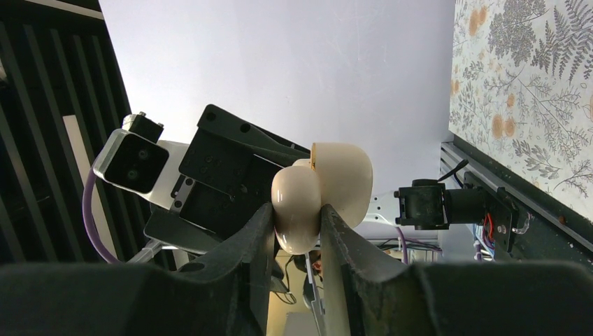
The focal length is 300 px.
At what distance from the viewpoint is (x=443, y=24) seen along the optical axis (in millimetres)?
712

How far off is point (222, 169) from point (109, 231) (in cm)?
242.9

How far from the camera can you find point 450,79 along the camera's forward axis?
0.708 metres

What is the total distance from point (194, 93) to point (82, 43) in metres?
1.845

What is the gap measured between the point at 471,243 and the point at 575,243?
0.309 metres

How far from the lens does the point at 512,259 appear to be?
0.440 m

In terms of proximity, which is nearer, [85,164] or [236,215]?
[236,215]

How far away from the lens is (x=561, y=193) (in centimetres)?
33.7

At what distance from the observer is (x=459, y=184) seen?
613 mm

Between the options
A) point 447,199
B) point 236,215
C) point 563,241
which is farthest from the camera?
point 447,199

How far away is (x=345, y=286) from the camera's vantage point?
6.1 centimetres

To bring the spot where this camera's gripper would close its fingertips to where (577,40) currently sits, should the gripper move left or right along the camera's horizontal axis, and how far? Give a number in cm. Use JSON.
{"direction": "right", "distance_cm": 28.5}

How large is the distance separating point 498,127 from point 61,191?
239.9cm

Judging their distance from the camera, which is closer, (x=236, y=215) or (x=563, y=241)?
(x=236, y=215)

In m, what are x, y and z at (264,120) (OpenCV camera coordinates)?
(-0.099, -0.146, 0.862)

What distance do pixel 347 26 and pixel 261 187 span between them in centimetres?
65.2

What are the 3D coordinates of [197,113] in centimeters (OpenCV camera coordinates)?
(-30.0, -17.0, 89.0)

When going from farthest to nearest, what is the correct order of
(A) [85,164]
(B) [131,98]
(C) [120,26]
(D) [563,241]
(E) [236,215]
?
(A) [85,164] → (B) [131,98] → (C) [120,26] → (D) [563,241] → (E) [236,215]

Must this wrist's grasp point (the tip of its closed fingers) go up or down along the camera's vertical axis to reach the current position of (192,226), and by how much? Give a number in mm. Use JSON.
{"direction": "down", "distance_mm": 22}

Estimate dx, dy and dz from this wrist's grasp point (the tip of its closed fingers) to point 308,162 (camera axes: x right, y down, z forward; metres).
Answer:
(0.005, -0.023, 0.010)

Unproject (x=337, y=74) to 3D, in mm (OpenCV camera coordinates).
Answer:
(99, -253, 791)

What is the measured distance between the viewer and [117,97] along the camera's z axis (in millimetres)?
2252

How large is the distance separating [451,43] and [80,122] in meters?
2.205

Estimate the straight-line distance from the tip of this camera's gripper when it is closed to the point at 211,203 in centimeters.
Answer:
11.0

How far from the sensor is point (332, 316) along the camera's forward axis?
0.089 metres

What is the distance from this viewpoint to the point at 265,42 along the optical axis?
794mm

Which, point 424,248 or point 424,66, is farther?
point 424,248
